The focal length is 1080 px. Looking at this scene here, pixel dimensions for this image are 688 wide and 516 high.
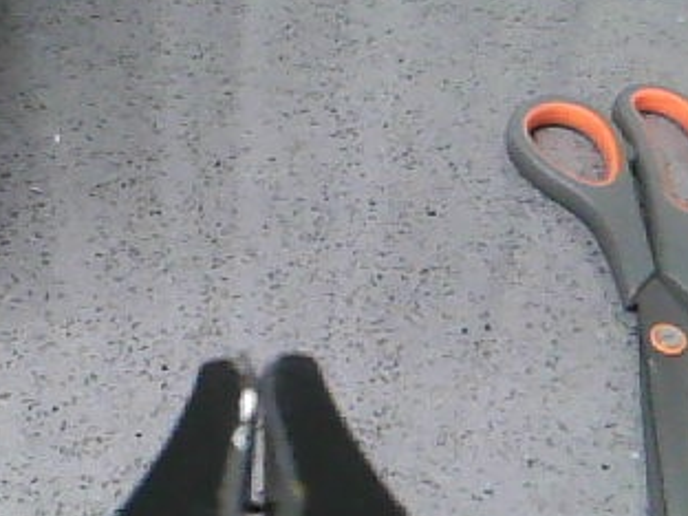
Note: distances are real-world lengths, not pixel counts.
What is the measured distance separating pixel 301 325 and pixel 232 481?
0.249 metres

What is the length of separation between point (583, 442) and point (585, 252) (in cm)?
7.3

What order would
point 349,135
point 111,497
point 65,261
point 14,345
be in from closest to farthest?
point 111,497
point 14,345
point 65,261
point 349,135

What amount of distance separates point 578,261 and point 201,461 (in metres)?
0.290

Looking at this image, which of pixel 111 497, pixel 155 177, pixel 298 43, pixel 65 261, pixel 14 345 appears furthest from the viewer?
pixel 298 43

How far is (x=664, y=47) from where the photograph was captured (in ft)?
1.468

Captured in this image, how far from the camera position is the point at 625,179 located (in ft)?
1.244

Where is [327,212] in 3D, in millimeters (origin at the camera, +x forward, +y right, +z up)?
(370, -6, 15)

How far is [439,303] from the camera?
1.149 feet

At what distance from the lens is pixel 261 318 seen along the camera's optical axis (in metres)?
0.339

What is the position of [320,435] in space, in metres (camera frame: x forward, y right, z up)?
(0.097, -0.002, -0.015)

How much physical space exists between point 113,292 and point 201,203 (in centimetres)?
4.7

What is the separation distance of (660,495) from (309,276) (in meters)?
0.119

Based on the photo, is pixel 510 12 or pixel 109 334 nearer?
pixel 109 334

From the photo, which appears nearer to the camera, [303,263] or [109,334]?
[109,334]

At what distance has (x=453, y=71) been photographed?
16.74 inches

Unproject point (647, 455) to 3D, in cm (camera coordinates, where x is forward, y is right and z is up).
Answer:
(32.1, 8.5, -5.5)

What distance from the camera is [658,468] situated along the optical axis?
315mm

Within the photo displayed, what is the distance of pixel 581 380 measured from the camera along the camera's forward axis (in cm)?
33.7

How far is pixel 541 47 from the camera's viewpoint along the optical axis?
1.445 feet

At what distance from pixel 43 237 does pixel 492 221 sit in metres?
0.152

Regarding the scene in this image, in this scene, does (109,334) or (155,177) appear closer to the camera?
(109,334)

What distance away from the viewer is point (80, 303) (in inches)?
13.21
